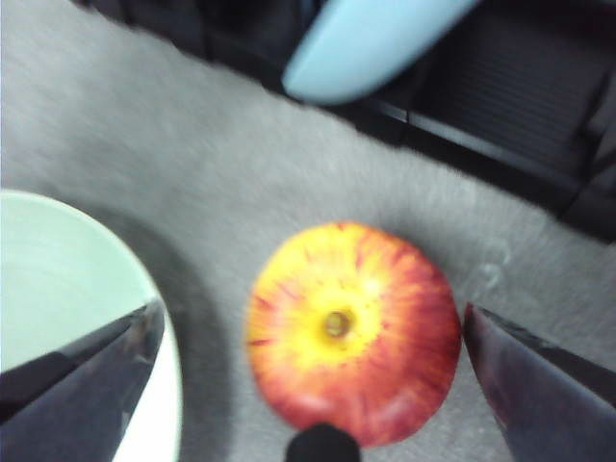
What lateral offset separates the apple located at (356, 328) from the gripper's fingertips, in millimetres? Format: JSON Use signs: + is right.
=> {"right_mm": 12}
